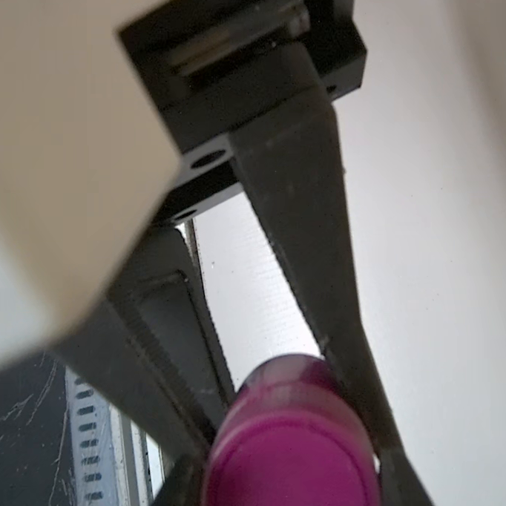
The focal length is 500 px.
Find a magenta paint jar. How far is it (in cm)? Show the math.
Position in the image: (288, 487)
Endpoints: (206, 476), (376, 476)
Size in the image = 376 − 206 = 170 px
True size ≈ 2.9 cm
Distance from the camera = focal length × true size / size in the image = 500 × 2.9 / 170 = 8.5 cm
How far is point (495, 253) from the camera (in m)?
0.28
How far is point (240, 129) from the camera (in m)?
0.10
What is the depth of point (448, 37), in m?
0.31
